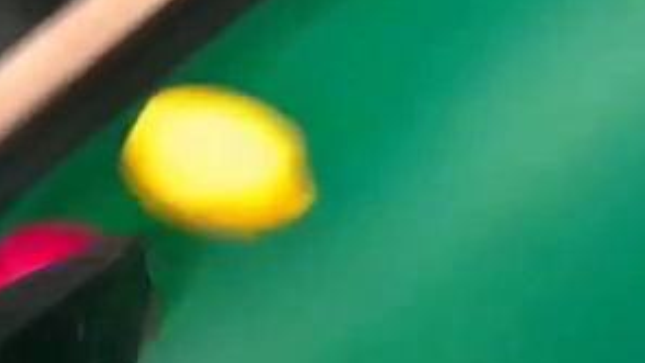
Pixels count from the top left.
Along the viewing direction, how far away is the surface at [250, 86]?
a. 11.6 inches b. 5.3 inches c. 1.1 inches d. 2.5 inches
a. 11.6 inches
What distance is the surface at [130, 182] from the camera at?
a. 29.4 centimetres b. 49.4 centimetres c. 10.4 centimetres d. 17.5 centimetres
a. 29.4 centimetres
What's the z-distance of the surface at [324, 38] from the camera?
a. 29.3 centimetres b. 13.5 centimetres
a. 29.3 centimetres
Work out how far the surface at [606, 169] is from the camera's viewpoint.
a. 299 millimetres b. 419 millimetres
a. 299 millimetres
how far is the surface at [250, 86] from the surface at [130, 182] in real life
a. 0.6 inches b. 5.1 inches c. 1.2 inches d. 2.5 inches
d. 2.5 inches
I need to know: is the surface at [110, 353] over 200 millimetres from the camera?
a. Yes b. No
b. No
